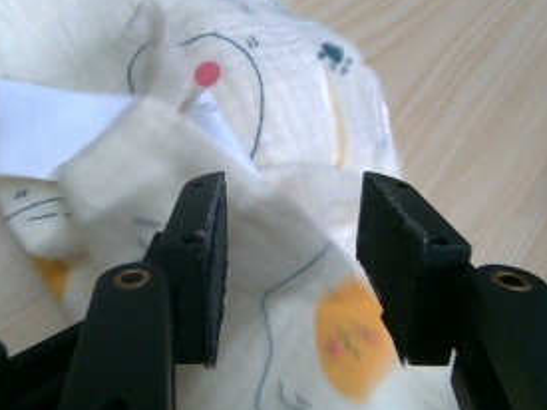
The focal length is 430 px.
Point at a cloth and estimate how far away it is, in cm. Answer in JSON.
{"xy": [76, 16], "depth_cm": 15.8}
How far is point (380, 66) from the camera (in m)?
0.214
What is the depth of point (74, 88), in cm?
15.4
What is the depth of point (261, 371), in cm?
10.9
